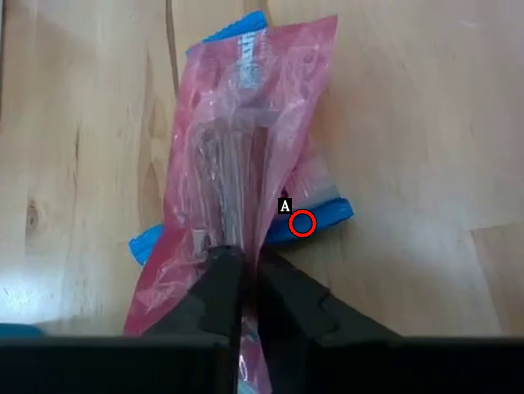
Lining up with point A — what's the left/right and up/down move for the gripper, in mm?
16 millimetres to the right and 12 millimetres up
